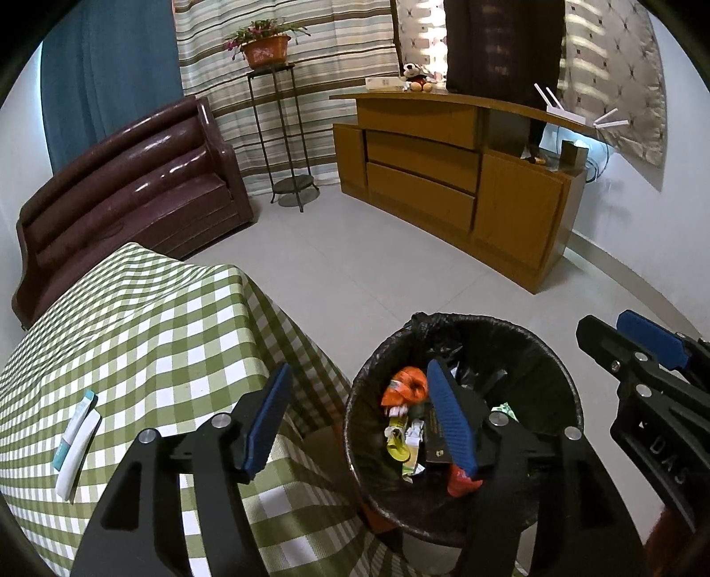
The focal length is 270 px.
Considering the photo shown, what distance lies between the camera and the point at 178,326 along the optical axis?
0.606 feet

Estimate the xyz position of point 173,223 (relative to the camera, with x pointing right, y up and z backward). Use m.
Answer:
(-1.039, 0.417, -1.222)

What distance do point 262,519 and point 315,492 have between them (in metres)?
0.033

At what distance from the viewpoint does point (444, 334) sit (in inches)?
10.81

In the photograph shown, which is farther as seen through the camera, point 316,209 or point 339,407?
point 316,209

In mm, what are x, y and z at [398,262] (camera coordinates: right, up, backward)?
(171, 151, -1157)

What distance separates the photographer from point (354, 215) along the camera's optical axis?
1498 millimetres

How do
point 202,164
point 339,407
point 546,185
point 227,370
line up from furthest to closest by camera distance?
point 202,164 > point 546,185 > point 339,407 > point 227,370

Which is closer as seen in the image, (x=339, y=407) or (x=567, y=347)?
(x=339, y=407)

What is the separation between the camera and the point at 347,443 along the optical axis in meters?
0.196

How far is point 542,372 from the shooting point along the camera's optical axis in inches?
8.76

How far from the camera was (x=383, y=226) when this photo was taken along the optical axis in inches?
54.15

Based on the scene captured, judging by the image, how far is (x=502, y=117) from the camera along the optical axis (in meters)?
0.727

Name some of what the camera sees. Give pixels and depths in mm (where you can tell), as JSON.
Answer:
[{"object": "metal plant stand", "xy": [284, 132]}, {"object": "orange wrapper", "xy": [406, 386], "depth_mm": 266}, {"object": "wooden cabinet", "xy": [443, 177], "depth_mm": 1004}, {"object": "green check cloth", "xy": [155, 310], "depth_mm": 200}, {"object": "white-teal packet", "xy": [72, 430]}, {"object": "dark red sofa", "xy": [132, 187]}]

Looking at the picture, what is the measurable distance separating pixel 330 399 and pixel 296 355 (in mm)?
110

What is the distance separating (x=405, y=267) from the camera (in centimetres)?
112.6

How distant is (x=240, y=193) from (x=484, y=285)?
1377 millimetres

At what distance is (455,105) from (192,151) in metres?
1.712
